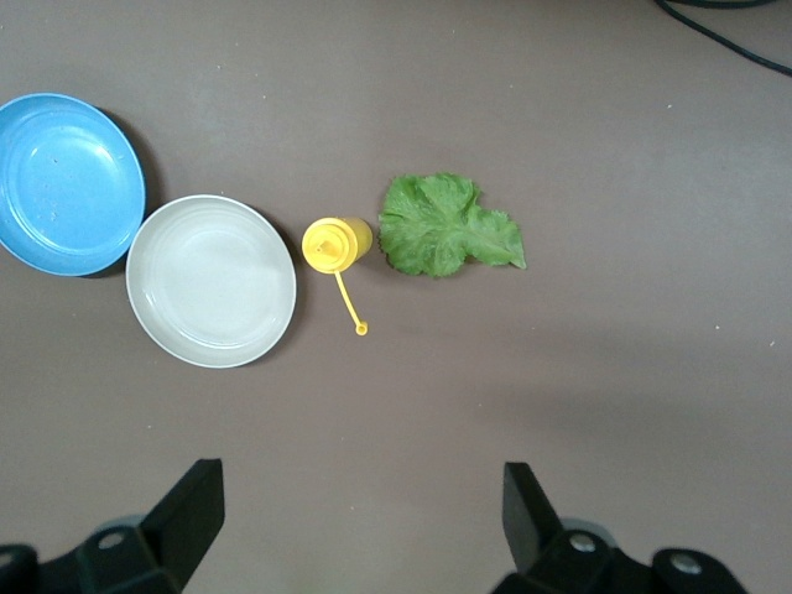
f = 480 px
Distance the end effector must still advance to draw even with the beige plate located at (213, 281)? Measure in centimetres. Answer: Approx. 40.0 centimetres.
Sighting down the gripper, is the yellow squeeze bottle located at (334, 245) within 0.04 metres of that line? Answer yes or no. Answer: No.
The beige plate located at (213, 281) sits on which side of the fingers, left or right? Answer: Left.
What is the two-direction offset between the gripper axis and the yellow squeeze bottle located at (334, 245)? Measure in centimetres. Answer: 3.9 centimetres to the left, 7.6 centimetres up.
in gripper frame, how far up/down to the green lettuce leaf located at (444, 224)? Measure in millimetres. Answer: 98 millimetres up.
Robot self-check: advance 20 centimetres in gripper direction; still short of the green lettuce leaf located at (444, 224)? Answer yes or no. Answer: Yes.
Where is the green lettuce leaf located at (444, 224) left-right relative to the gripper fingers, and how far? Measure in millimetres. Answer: 64 millimetres to the right.
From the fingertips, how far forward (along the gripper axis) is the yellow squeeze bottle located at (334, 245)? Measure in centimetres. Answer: Approx. 23.7 centimetres.
